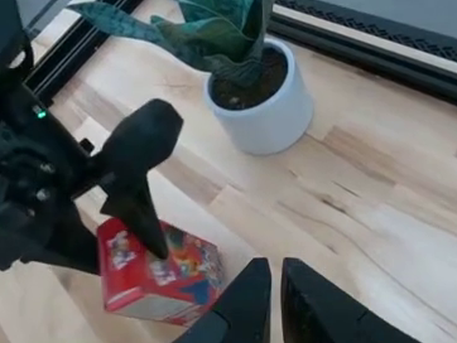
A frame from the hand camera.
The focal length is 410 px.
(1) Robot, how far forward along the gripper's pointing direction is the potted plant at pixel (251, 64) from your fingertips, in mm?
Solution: 300 millimeters
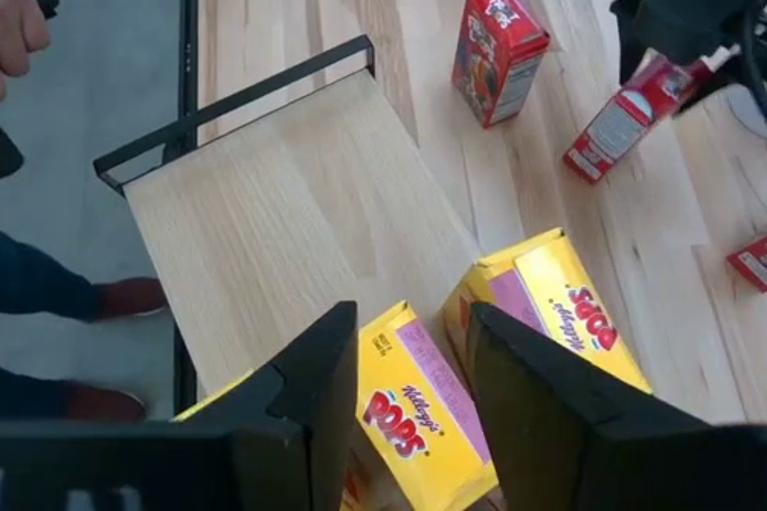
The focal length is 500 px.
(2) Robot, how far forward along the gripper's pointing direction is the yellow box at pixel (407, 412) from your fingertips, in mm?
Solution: 46 millimeters
